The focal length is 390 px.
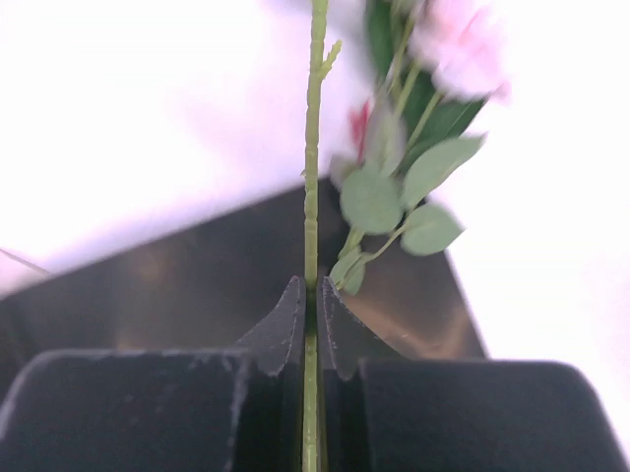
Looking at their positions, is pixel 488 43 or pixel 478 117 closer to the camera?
pixel 488 43

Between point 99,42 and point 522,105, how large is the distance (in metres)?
0.24

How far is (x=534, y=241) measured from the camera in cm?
22.6

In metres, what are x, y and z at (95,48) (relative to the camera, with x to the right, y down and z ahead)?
(-0.124, -0.106, 0.217)

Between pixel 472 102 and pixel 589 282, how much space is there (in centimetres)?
12.9

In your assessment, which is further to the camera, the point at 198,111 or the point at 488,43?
the point at 198,111

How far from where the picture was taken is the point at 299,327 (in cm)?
9.3

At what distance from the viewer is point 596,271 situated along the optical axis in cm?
22.7

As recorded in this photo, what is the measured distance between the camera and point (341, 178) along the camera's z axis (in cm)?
21.7

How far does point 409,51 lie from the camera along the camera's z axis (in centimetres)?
20.7

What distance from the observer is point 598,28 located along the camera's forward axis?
0.739 ft

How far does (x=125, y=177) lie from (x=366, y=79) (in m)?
0.15

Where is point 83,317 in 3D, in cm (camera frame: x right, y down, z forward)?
(-13.1, 4.6, 21.5)

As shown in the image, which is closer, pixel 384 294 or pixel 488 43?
pixel 488 43

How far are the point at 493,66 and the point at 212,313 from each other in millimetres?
195

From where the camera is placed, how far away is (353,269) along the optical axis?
0.22 metres

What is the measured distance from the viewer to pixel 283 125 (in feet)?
0.73

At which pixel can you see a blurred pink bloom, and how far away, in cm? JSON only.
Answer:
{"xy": [458, 49], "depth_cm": 19.3}
